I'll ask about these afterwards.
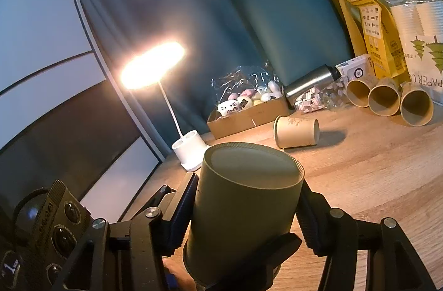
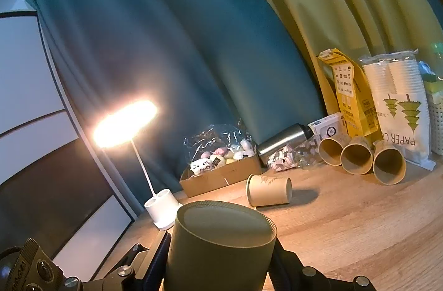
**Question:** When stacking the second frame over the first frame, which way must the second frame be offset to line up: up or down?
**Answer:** Up.

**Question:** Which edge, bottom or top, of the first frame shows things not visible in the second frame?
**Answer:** Bottom.

